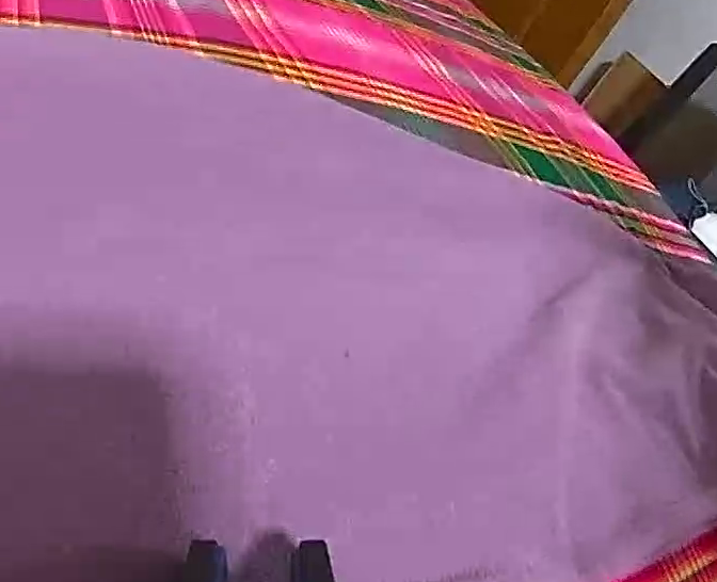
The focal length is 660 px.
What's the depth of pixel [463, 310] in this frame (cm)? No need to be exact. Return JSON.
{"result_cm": 22}
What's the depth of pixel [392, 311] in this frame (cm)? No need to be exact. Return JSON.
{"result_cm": 20}
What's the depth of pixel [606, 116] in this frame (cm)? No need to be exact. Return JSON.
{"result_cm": 126}
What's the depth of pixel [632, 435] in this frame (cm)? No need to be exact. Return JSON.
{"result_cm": 23}
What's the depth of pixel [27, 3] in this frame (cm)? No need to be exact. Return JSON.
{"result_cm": 26}
